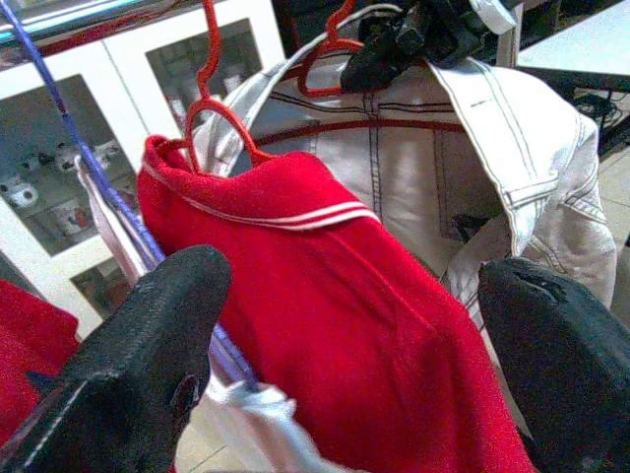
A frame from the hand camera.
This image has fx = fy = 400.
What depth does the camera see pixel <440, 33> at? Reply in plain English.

Seen from the camera, pixel <440, 33> lies at a depth of 25.0 cm.

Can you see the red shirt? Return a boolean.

True

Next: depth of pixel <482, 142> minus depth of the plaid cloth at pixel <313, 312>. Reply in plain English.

There isn't a plaid cloth in this view.

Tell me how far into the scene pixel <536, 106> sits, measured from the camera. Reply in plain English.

The scene depth at pixel <536, 106> is 27.2 cm.

